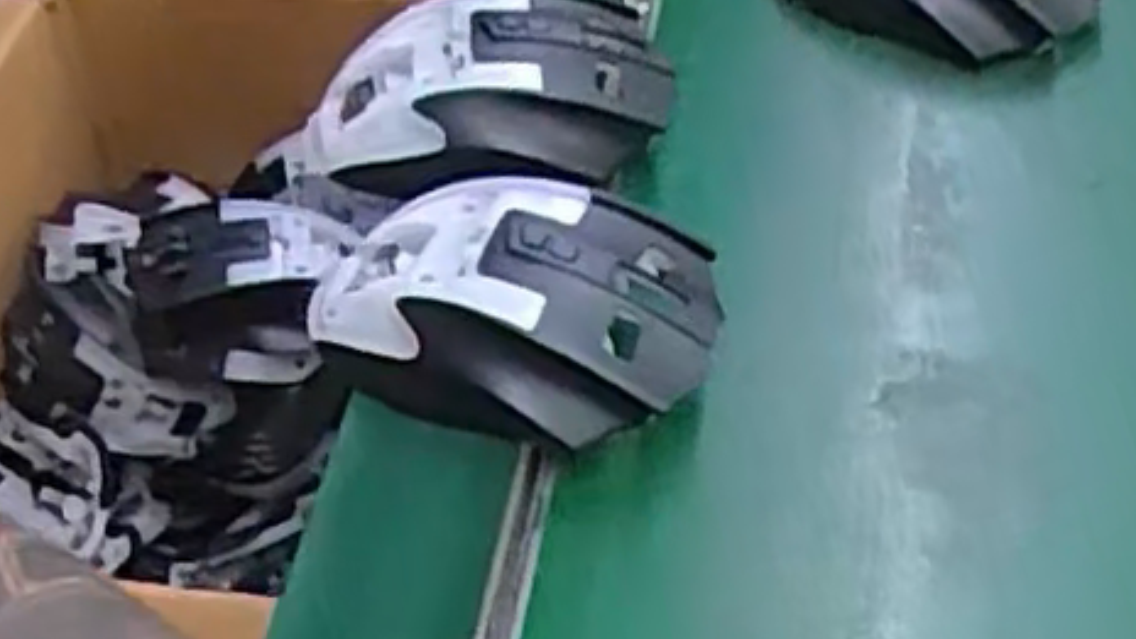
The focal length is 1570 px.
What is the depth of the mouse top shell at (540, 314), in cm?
43.4
